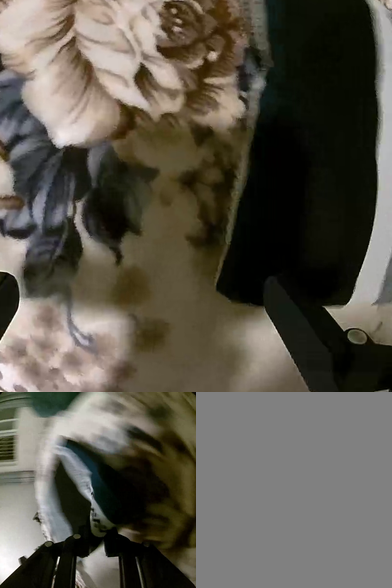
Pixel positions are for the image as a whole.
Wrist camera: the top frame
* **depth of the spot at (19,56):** 14.4cm
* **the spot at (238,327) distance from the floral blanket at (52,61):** 20.9cm
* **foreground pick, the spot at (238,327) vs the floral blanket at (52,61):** The floral blanket at (52,61)
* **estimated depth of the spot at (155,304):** 17.4cm
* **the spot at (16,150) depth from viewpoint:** 14.6cm
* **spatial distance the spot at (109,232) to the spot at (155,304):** 5.3cm
